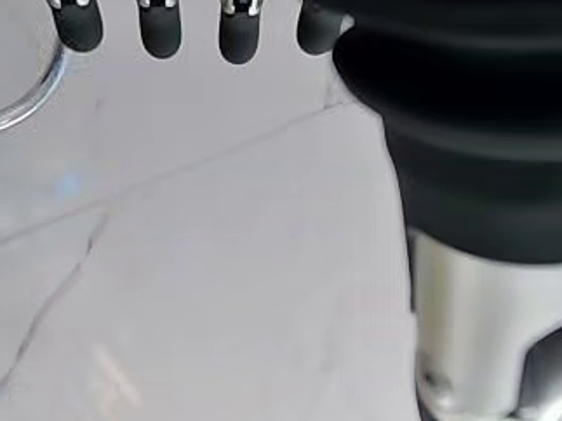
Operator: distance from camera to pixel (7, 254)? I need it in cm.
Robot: 61.2 centimetres
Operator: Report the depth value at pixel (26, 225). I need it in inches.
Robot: 24.4 inches
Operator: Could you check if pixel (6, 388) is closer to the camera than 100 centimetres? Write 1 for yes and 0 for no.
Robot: 1
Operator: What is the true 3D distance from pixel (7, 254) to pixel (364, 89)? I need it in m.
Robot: 0.638 metres
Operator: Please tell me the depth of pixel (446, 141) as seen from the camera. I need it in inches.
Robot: 2.5 inches
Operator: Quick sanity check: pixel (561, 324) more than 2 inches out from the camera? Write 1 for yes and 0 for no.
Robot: 1
